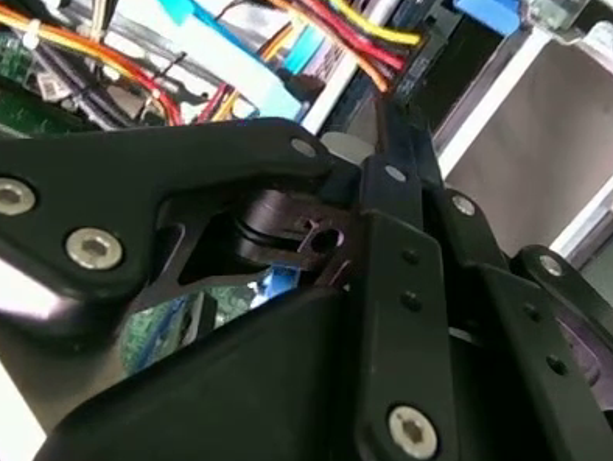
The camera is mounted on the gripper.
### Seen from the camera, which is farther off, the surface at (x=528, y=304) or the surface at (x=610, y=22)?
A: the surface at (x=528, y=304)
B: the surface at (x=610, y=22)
B: the surface at (x=610, y=22)

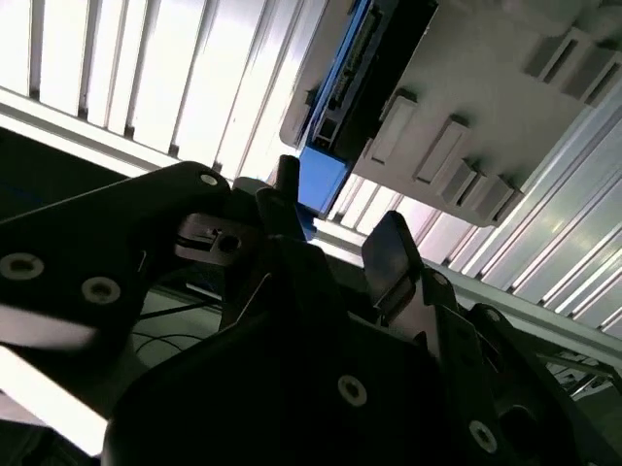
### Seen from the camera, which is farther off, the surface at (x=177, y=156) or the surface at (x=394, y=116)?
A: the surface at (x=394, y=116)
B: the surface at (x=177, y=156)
B: the surface at (x=177, y=156)

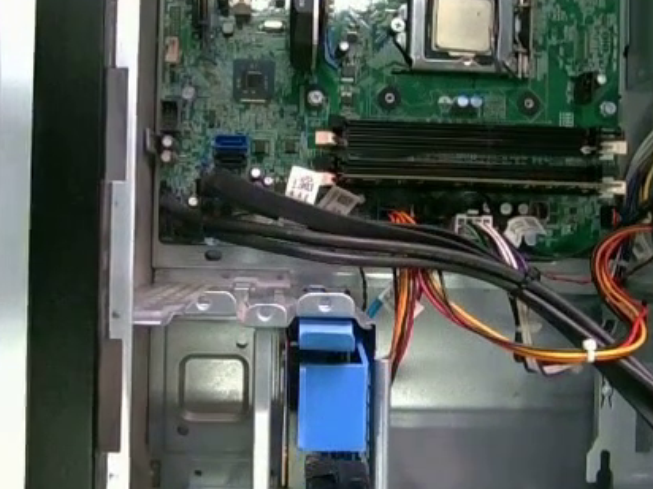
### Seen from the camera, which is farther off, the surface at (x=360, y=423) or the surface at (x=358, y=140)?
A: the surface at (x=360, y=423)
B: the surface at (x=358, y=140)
B: the surface at (x=358, y=140)

